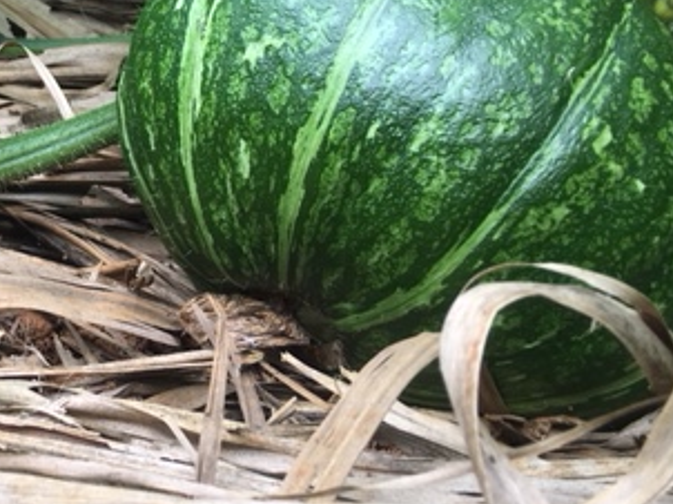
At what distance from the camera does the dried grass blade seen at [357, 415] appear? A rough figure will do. Roughly 57 cm.
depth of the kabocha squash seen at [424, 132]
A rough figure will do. Roughly 61 cm.
